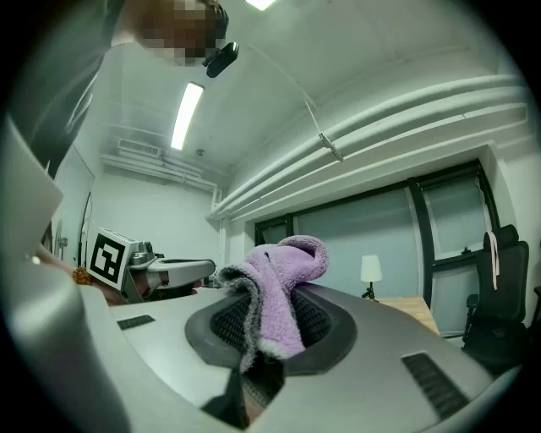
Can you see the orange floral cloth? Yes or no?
No

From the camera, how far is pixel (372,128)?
0.72 m

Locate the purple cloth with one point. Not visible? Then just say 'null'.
(283,262)

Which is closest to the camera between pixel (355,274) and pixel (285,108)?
Pixel (355,274)

